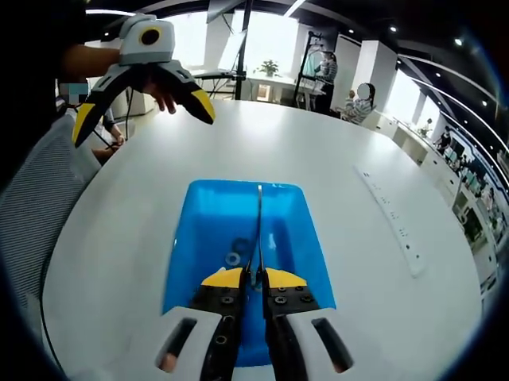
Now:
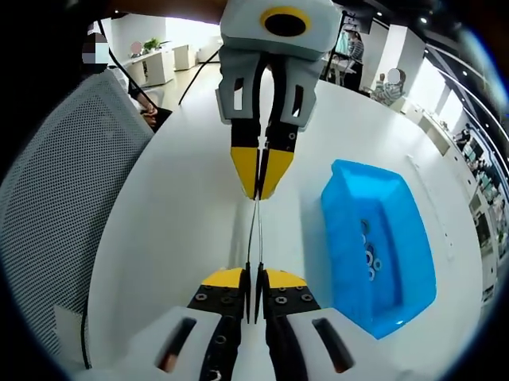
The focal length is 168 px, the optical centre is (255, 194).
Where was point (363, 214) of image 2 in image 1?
[247, 234]
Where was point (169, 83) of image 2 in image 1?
[150, 113]
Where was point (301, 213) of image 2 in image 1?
[175, 232]
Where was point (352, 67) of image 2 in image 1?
[322, 89]
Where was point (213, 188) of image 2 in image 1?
[121, 210]
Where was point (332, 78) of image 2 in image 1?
[303, 103]
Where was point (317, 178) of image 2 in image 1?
hidden
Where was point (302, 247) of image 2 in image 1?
[168, 260]
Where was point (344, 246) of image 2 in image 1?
[184, 260]
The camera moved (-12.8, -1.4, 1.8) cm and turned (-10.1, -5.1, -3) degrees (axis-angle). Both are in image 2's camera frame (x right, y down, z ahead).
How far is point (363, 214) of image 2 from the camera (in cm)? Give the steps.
Same point in image 1: (247, 234)
Lens distortion: too large to triangulate
Estimated depth ~ 17.8 cm
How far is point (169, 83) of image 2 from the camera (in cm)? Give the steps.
Same point in image 1: (150, 113)
Lens distortion: too large to triangulate
Estimated depth ~ 232.3 cm
